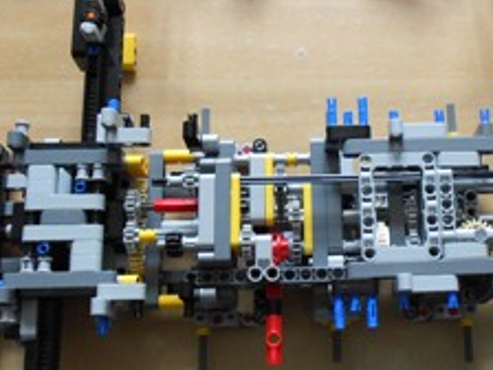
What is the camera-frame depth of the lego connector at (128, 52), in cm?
45.6
